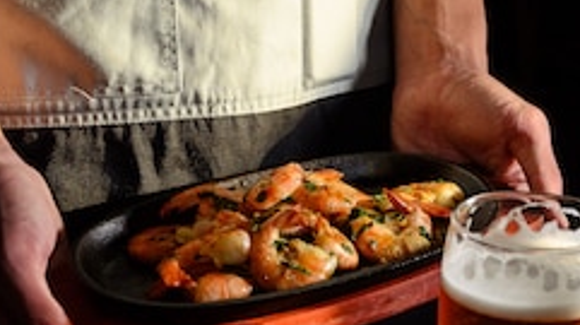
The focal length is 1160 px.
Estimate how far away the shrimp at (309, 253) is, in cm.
104.8
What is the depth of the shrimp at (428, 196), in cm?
120.0
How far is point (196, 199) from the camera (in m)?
1.175
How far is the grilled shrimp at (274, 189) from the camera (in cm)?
116.6
